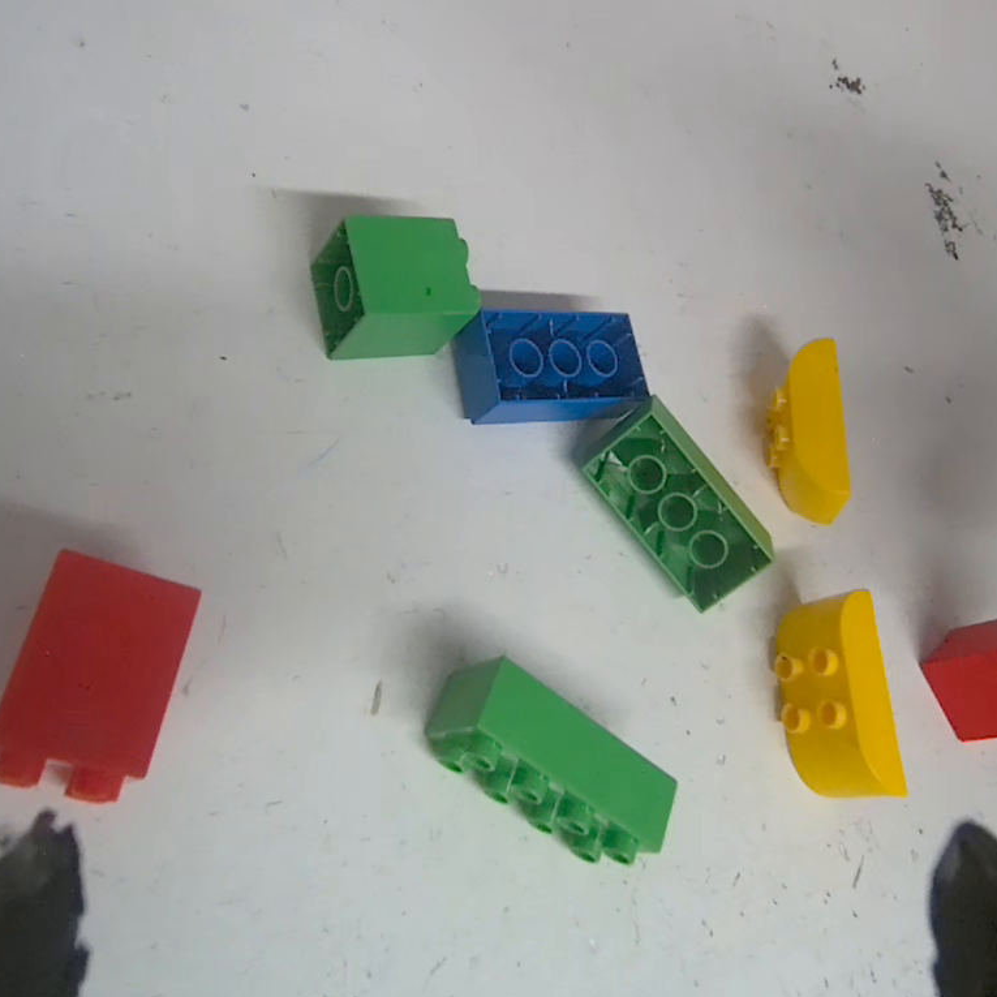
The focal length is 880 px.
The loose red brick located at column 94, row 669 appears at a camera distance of 185mm.
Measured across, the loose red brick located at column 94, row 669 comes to 31mm.
